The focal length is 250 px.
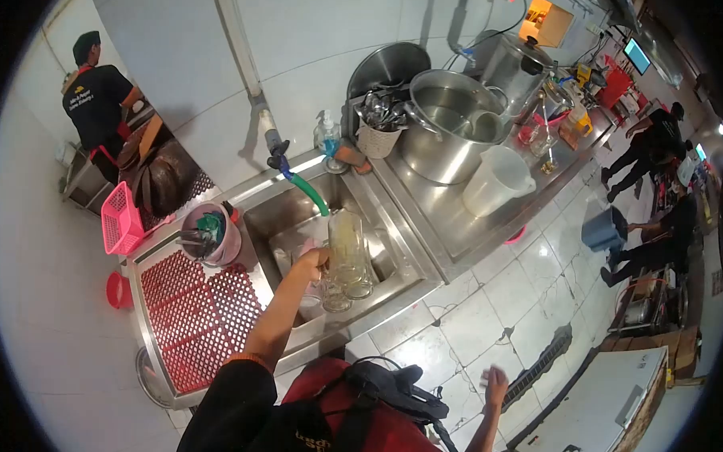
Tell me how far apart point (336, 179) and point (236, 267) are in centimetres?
43.4

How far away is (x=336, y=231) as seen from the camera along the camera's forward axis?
59.7cm

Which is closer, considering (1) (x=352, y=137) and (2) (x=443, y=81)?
(2) (x=443, y=81)

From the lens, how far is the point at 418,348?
4.567 ft

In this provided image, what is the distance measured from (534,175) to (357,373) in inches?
38.84

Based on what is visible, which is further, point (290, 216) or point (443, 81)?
point (290, 216)

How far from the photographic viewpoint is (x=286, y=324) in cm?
43.6

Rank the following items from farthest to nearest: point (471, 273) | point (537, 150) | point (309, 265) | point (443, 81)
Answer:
point (471, 273) > point (537, 150) > point (443, 81) > point (309, 265)

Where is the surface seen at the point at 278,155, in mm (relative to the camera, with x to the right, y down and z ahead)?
(-153, -130, 424)

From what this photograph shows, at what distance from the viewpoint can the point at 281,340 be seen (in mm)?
408

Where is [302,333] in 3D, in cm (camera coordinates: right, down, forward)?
(-15.9, 29.2, 61.2)

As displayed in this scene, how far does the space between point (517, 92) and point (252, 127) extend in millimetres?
877

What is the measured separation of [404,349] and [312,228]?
971mm

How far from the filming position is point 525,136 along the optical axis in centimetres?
88.2

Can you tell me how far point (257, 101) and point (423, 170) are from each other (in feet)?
1.833

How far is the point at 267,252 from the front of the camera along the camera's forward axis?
3.131 feet

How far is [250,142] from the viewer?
640 millimetres

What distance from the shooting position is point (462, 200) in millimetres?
768

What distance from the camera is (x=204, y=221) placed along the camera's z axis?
0.637m

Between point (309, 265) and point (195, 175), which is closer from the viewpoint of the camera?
point (309, 265)

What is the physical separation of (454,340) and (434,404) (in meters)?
1.137

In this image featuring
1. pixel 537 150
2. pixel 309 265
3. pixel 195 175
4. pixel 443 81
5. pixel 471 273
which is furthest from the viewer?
pixel 471 273

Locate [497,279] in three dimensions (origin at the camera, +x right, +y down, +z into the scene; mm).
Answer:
(971, 382, 1538)
